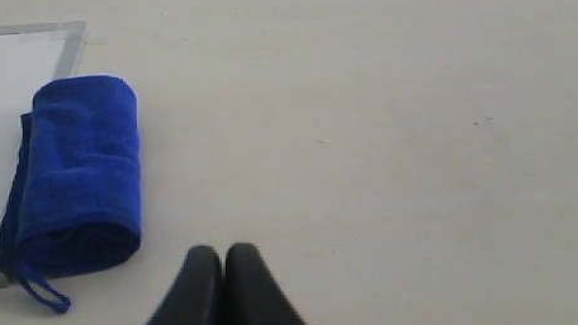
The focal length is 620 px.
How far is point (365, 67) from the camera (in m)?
0.491
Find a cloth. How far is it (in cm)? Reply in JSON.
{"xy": [72, 215], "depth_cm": 32.7}
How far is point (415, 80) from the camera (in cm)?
47.0
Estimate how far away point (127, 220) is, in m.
0.333
